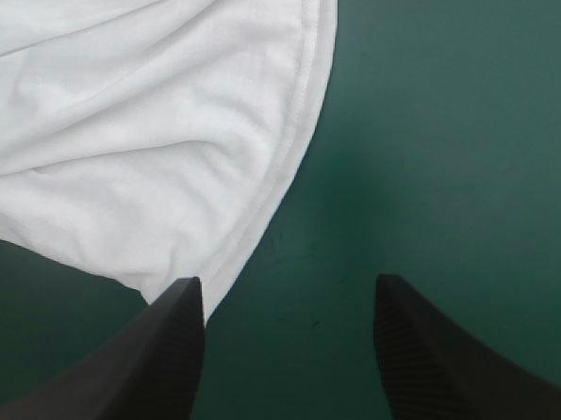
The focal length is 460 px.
The estimated distance from the surface at (132, 409) to the surface at (59, 13) is 9.6 inches.
Measured point to point, the surface at (460, 83) and the surface at (446, 337) are 7.3 inches apart.
From the look of it, the surface at (474, 272) is 10.1 inches from the camera.
The z-distance from the camera to the surface at (275, 96) is 9.8 inches.
From the look of it, the surface at (132, 409) is 2.9 inches from the camera.
The depth at the surface at (89, 20) is 9.8 inches.
The distance between the lens and the surface at (59, 13) is 9.9 inches.
The estimated depth of the surface at (460, 83) from the camera is 9.4 inches.
